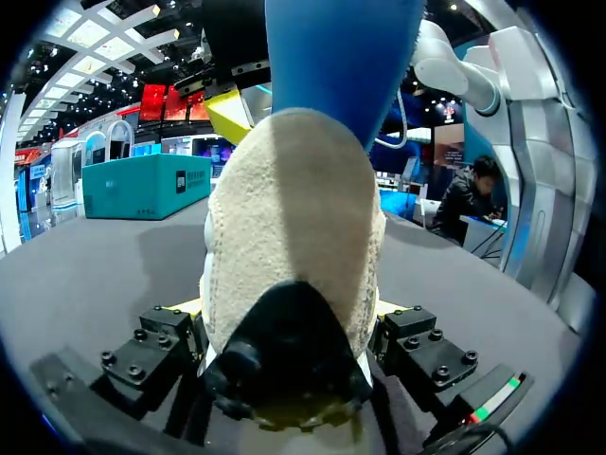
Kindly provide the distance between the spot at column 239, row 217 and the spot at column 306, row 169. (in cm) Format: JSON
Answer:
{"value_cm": 2.6}
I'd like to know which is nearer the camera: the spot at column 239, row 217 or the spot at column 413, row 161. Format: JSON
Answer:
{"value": "spot at column 239, row 217"}
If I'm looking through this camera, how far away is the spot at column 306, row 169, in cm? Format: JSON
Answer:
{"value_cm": 6.0}
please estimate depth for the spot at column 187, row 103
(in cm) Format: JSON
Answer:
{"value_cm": 415.4}
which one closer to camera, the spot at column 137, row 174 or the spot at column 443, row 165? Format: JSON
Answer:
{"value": "spot at column 137, row 174"}
